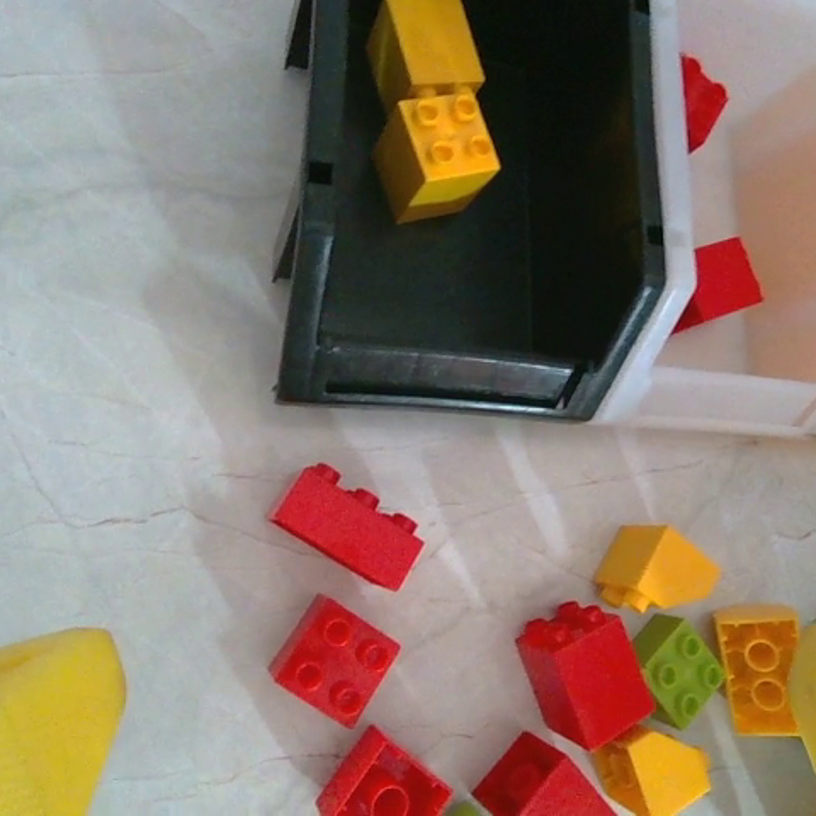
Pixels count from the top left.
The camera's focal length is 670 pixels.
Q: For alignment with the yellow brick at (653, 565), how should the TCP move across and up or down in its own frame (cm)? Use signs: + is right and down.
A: 7.9, 9.5
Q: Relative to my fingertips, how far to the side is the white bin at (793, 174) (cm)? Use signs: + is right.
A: 16.2
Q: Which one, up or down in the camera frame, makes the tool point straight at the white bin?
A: up
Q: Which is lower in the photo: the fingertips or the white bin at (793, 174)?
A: the fingertips
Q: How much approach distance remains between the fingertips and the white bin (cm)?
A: 26.0
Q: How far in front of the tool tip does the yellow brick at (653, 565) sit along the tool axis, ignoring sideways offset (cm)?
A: 13.8
